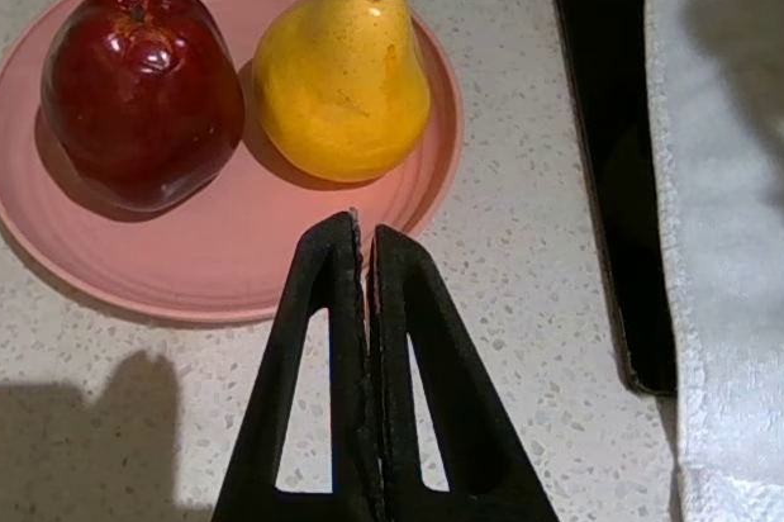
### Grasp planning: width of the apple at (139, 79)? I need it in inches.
~2.6in

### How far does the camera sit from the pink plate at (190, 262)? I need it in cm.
~31.6cm

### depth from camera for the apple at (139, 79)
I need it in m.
~0.268m

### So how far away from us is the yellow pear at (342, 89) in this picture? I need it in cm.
~28.8cm

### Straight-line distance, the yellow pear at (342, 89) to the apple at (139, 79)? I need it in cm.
~7.1cm

